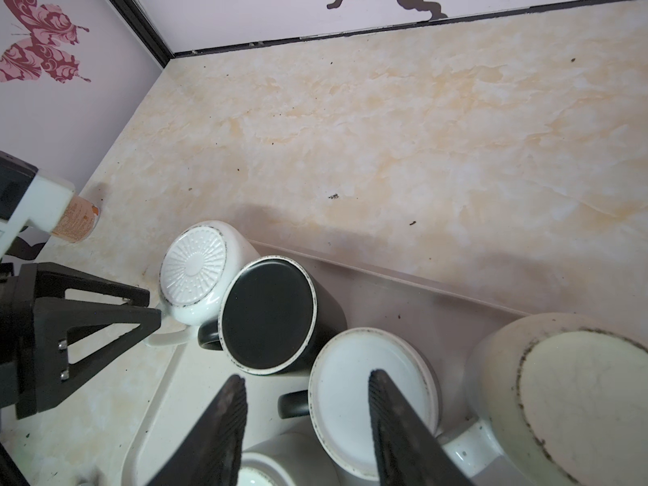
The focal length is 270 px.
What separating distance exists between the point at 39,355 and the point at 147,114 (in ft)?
1.820

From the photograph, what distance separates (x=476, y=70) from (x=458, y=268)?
0.250m

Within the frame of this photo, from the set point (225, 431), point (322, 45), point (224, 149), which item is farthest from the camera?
point (322, 45)

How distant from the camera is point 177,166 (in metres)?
0.454

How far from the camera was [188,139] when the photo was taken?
1.555ft

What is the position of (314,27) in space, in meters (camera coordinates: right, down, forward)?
(-0.019, -0.380, 0.497)

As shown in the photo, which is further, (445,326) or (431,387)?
(445,326)

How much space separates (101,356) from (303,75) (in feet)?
1.470

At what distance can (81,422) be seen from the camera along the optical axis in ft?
1.036

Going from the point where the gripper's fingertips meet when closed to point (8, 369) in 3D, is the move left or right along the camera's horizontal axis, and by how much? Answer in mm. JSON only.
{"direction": "left", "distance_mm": 169}

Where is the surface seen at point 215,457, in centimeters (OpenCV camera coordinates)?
(-2.7, 4.9, 6.7)

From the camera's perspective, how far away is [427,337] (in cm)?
25.0

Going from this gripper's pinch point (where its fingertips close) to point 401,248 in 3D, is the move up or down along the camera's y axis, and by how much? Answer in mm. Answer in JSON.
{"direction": "up", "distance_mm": 42}

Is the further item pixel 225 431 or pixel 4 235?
pixel 4 235

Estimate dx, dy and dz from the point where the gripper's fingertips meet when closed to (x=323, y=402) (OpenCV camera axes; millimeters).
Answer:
(7, 39, 64)

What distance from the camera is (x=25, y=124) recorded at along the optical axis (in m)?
0.466

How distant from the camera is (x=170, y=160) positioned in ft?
1.525

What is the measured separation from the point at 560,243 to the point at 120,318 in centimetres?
36.5

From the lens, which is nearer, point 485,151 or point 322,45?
point 485,151

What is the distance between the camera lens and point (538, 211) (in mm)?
267

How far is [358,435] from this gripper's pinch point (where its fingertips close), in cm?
7.7

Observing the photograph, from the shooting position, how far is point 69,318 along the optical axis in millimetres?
168

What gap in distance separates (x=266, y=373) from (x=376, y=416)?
108 mm

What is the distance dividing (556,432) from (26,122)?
31.59 inches

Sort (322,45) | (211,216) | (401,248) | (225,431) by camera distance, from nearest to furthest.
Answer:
(225,431) → (401,248) → (211,216) → (322,45)

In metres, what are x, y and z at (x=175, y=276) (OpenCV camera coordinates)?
(-0.138, 0.029, 0.243)

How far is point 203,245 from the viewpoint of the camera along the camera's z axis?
0.249m
